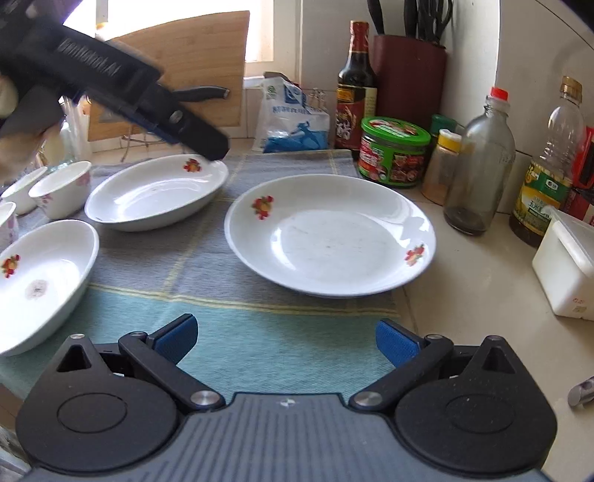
Q: From where this photo was taken, how far away is the point at (308,88)? In inches, please.
A: 18.8
Q: Distance to the point at (419,108) exceeds distance to the point at (439,261) by how much? In inches, please.
A: 5.3
Q: How far away from the viewer does the point at (58,166) sit? In inches, please.
A: 19.4
Q: Measure the point at (419,108) to the point at (372,161), straight line. In inches, please.
A: 6.0
Q: What distance is the point at (372,161) from the camera at? In inches, please.
A: 14.1
Q: Is the point at (323,213) or the point at (304,339) the nearer one?
A: point at (304,339)
Q: Distance between the point at (58,166) and the point at (439,261) please
In inches, please.
A: 31.2
